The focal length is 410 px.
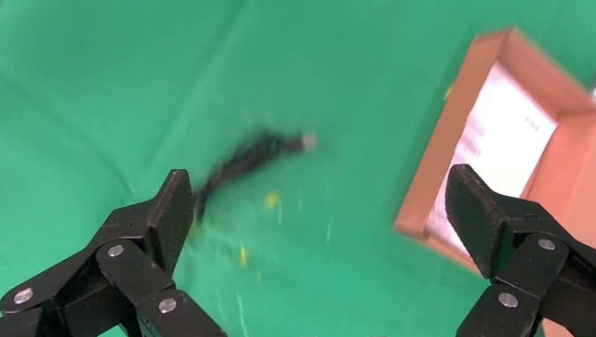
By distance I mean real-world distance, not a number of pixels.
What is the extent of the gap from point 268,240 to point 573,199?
0.358m

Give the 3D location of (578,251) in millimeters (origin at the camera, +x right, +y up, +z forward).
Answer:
(69, -20, 101)

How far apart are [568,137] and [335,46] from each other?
1.063ft

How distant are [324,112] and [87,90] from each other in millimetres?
208

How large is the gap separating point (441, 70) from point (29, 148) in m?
0.403

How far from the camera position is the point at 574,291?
0.097m

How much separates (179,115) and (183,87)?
0.079 ft

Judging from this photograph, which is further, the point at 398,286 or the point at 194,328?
the point at 398,286

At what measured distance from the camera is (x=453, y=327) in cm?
48.2

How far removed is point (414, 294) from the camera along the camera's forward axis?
455 mm

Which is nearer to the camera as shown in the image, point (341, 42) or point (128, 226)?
point (128, 226)

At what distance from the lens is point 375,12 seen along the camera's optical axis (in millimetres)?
412

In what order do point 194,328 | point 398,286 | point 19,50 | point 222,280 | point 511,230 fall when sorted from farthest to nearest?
point 398,286, point 222,280, point 19,50, point 511,230, point 194,328

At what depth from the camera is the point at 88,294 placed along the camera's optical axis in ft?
0.306

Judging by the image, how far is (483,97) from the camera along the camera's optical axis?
1.535 ft

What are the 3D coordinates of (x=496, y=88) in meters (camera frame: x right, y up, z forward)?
(0.233, 0.094, 0.474)

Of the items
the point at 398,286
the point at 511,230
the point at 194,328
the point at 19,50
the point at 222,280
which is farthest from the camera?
the point at 398,286

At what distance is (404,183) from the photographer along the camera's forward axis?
44.0 cm

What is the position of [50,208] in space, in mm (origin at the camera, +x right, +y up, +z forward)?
(-191, -31, 309)

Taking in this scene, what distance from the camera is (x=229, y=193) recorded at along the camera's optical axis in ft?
1.196

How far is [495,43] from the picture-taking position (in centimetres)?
43.2

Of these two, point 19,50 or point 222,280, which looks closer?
point 19,50

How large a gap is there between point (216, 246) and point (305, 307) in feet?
0.367
